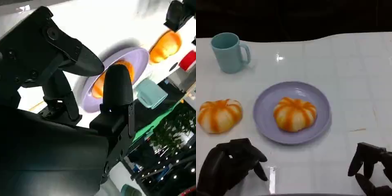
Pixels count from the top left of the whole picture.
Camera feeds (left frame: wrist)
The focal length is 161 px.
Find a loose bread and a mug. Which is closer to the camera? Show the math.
Loose bread: at (165, 45), depth ≈ 39.3 cm
Mug: at (151, 93), depth ≈ 56.0 cm
Depths: 39.3 < 56.0
Closer to the camera: loose bread
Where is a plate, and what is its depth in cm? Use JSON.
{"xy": [138, 61], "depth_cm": 38.3}
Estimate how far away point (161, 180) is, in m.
4.947
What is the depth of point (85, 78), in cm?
30.7
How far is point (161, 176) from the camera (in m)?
4.927
